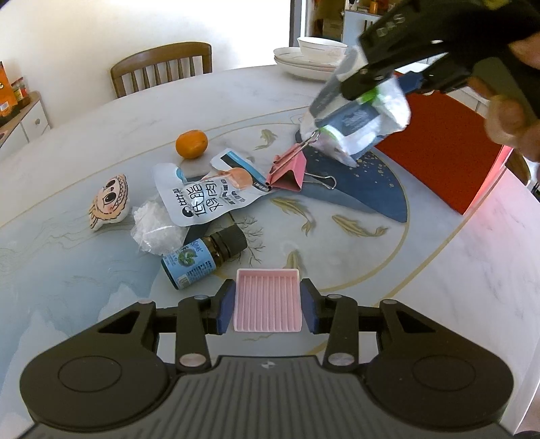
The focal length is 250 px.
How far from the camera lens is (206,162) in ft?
0.880

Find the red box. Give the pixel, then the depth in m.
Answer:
(439, 152), 0.218 m

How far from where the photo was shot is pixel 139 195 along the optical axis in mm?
235

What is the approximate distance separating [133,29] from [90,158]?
0.904 meters

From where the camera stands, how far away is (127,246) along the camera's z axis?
19.3 cm

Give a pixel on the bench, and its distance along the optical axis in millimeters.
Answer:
(473, 270), 177 millimeters

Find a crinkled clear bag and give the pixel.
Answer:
(157, 229)

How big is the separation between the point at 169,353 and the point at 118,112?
44.6 centimetres

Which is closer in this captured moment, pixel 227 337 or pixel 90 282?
pixel 227 337

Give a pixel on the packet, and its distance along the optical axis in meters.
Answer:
(358, 125), 0.192 meters

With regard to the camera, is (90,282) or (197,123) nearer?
(90,282)

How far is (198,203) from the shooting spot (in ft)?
0.616

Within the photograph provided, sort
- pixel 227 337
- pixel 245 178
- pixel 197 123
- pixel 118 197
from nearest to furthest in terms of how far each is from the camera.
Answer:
1. pixel 227 337
2. pixel 118 197
3. pixel 245 178
4. pixel 197 123

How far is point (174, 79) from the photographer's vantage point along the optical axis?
0.957 m

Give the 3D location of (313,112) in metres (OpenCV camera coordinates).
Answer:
(0.042, -0.101, 0.211)

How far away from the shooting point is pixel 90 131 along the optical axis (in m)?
0.345

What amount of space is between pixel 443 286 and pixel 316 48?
490 millimetres

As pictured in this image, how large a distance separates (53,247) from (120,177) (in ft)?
0.347

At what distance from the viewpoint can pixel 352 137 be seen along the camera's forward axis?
20.4cm

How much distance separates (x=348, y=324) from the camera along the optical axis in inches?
3.04

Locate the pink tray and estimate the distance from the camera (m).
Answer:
(267,301), 0.142 m

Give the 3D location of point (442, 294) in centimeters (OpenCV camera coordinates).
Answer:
(14.3, 5.7, 16.4)
